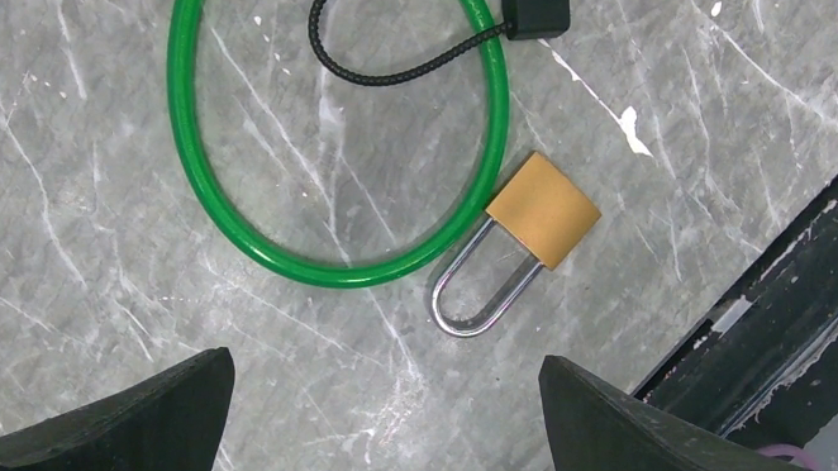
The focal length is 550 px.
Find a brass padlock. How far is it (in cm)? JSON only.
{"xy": [544, 212], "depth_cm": 31.5}
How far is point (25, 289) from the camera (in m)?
0.309
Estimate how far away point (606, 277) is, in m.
0.346
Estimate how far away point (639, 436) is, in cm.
8.9
